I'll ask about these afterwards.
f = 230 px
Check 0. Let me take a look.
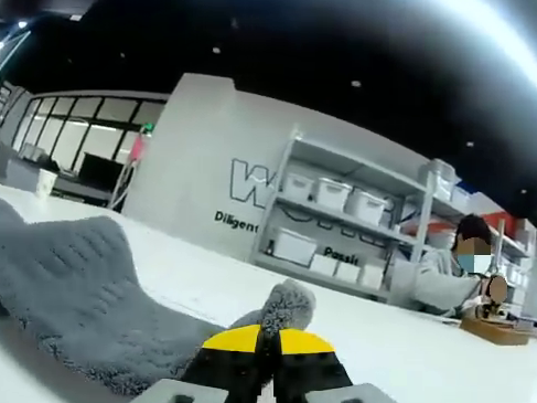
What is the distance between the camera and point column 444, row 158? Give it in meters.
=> 2.62
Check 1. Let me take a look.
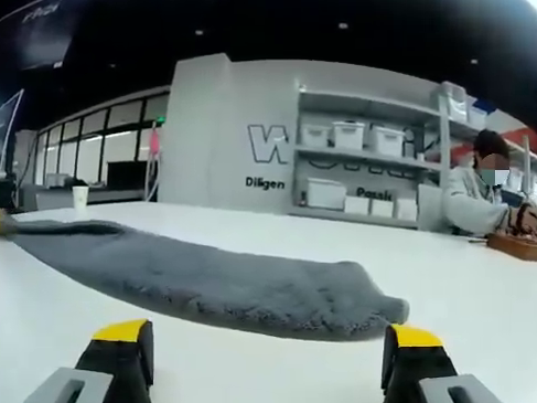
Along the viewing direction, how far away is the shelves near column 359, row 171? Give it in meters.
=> 2.52
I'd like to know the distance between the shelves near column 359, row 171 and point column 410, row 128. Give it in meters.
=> 0.93
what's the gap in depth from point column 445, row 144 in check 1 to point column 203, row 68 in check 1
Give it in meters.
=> 0.91
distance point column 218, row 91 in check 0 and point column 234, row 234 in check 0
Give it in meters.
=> 1.83
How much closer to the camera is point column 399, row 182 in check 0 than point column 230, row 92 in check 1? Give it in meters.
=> 0.60
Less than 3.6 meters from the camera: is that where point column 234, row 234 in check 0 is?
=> Yes
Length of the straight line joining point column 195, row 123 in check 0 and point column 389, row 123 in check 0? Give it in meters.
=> 2.42
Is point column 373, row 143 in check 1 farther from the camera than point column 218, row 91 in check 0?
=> No
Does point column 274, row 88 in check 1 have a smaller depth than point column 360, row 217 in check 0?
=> No
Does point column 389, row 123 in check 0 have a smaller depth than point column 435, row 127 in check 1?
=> No
